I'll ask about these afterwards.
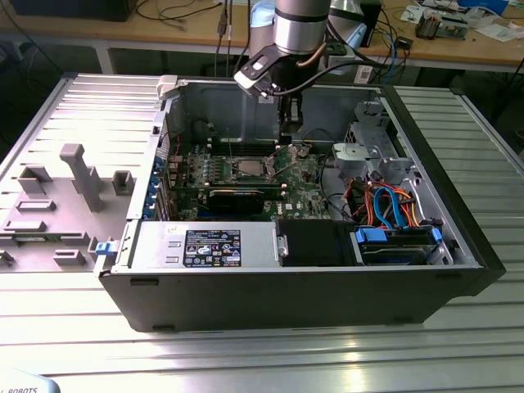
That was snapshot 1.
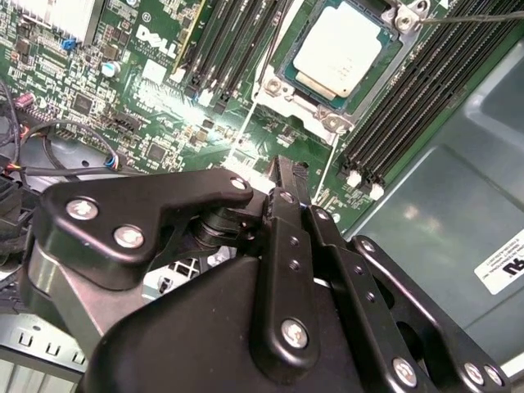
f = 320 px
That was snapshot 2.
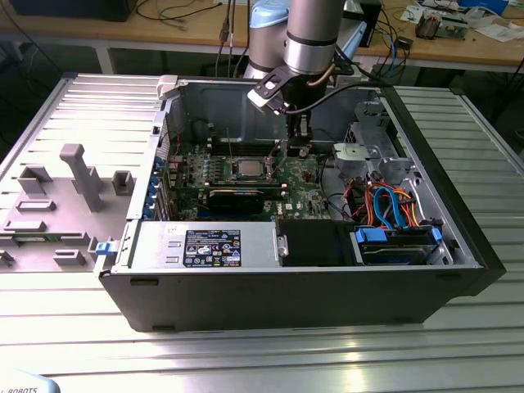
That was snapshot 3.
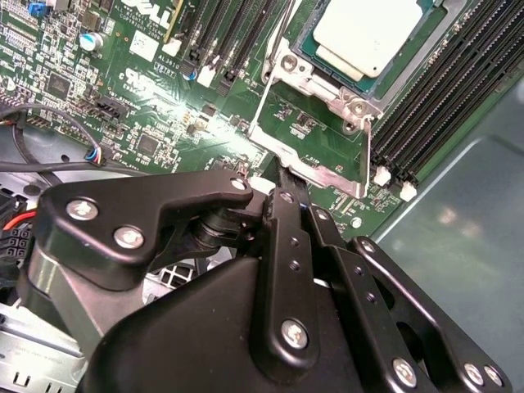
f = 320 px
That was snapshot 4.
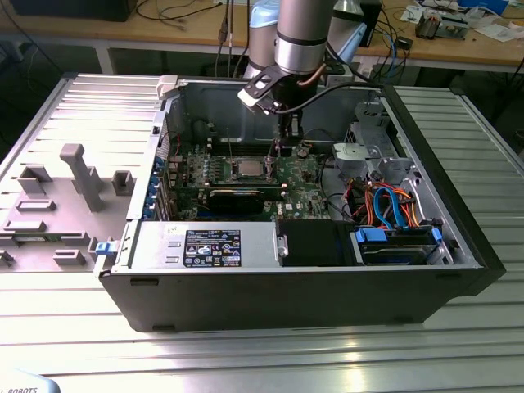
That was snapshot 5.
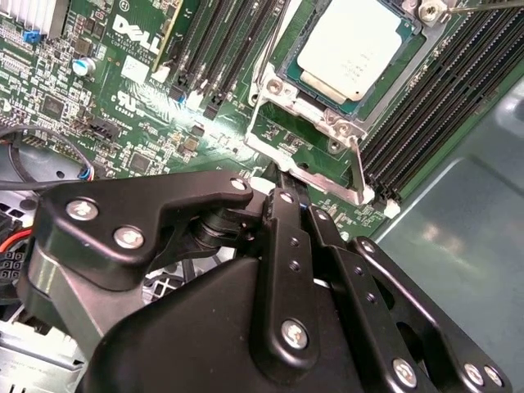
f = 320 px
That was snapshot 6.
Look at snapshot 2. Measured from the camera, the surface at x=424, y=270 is 18.0 cm away.
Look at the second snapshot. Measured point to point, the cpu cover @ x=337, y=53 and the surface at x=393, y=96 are 4.9 cm apart.
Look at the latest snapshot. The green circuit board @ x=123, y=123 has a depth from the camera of 19.5 cm.
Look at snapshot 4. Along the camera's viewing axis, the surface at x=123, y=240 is 6.8 cm out.
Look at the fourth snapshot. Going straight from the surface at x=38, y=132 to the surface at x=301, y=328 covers 22.7 cm.
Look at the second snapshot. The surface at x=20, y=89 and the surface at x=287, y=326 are 24.9 cm apart.
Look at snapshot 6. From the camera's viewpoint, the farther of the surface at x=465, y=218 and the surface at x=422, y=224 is the surface at x=422, y=224.
